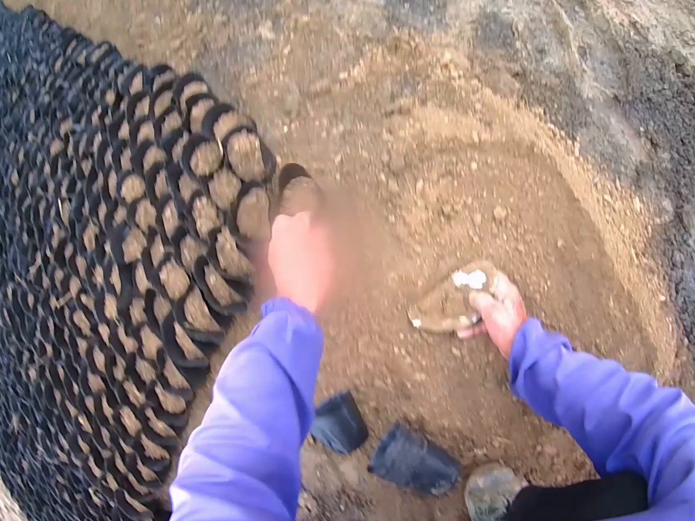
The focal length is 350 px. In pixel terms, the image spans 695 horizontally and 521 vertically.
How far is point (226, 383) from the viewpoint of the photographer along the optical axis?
31.5 cm

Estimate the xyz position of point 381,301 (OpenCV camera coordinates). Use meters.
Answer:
(0.048, 0.058, 0.500)

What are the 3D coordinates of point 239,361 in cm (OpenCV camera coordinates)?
(-10.6, 9.9, 32.6)

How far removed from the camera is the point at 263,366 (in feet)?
1.035

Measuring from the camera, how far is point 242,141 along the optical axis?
1.622 ft

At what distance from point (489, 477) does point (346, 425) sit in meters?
0.237

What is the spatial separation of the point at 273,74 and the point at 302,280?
0.401m

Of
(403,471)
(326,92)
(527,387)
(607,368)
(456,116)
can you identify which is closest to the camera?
(607,368)

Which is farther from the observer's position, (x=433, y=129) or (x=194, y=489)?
(x=433, y=129)

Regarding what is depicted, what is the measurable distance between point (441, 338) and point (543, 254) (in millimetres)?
193

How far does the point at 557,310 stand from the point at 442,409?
0.717ft

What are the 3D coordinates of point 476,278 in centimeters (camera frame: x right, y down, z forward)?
(17.7, 2.3, 46.1)

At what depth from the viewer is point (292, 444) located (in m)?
0.312

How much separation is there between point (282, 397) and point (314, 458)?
0.951 ft

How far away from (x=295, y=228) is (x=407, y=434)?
31.7 cm

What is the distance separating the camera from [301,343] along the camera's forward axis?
332mm

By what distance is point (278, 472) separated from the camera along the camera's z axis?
11.23 inches

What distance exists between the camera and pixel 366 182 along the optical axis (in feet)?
1.656

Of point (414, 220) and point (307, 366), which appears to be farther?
point (414, 220)

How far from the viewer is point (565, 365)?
0.330 metres

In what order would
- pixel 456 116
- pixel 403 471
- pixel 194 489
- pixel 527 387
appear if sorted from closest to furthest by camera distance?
pixel 194 489 → pixel 527 387 → pixel 403 471 → pixel 456 116

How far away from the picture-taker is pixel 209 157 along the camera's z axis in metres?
0.498

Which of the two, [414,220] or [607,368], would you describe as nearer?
[607,368]
